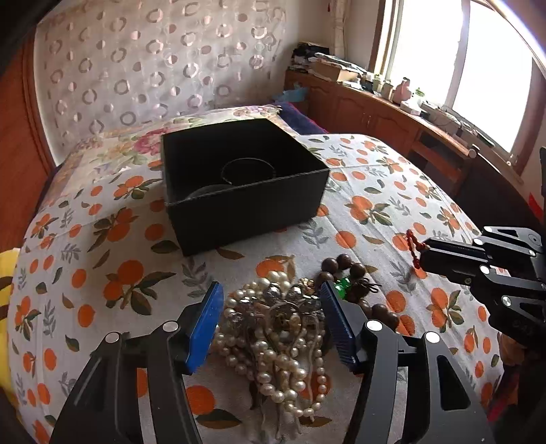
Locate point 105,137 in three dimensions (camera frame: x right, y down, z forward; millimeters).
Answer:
(-982, -557, 843)

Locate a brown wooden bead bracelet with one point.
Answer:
(344, 269)

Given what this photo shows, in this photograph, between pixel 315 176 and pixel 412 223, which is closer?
pixel 315 176

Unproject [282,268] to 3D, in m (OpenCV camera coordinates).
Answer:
(0.007, 0.028, 0.163)

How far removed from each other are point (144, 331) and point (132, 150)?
0.999m

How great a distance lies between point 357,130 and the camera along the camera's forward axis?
52.65 inches

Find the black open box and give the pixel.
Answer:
[245,184]

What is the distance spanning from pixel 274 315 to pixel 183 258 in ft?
0.295

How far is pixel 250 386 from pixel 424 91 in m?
1.856

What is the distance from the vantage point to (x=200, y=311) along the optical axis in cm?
8.6

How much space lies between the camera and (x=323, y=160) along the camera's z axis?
0.286m

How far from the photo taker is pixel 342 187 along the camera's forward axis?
0.803 ft

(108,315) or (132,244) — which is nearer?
(108,315)

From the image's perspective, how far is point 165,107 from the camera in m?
1.493

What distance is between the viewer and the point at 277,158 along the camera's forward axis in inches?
8.86

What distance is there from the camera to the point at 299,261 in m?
0.169

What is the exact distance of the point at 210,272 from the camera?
15.4 centimetres

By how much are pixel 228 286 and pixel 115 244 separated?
0.120m

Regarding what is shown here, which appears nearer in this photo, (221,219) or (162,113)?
(221,219)
